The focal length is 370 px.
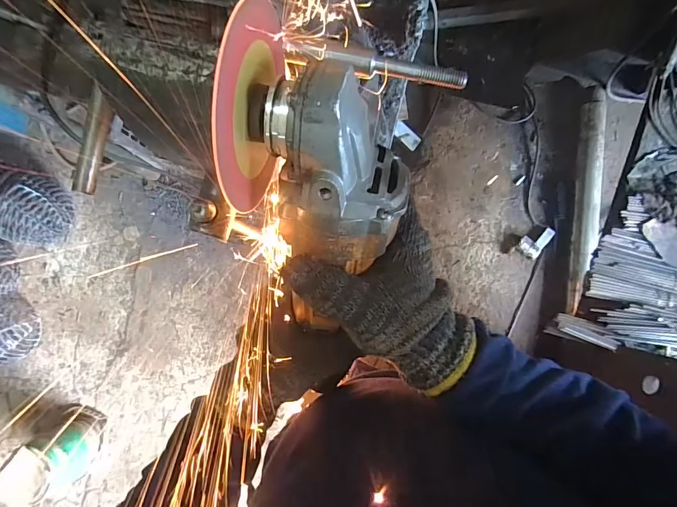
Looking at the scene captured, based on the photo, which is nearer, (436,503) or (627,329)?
(436,503)

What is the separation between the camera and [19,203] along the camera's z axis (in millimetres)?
1240

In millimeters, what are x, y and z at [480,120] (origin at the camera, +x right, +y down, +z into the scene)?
(489, -458, 1277)

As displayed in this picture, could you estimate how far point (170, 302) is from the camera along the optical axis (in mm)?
1325

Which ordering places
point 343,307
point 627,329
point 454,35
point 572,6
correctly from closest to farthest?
1. point 343,307
2. point 627,329
3. point 572,6
4. point 454,35

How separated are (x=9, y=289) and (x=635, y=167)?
1.955 m

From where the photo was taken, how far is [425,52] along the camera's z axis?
3.991 ft

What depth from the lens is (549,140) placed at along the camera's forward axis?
48.76 inches

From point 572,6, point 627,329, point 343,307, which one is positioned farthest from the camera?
point 572,6

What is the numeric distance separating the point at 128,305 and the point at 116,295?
0.057m

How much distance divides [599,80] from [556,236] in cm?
47.9

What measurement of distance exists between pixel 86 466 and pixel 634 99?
2198 millimetres

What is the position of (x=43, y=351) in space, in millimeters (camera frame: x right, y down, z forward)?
(-1077, 357, 1357)

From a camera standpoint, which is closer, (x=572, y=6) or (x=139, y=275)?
(x=572, y=6)

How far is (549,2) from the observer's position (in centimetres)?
111.8

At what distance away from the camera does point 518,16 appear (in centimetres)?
113.7

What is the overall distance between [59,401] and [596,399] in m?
1.693

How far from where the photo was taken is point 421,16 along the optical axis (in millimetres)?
403

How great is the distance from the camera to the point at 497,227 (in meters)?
1.255

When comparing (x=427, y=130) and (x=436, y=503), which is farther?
(x=427, y=130)

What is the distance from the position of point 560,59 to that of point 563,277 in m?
0.698

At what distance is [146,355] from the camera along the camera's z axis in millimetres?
1322

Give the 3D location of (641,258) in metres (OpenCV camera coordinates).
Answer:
(0.673, 0.011, 0.827)
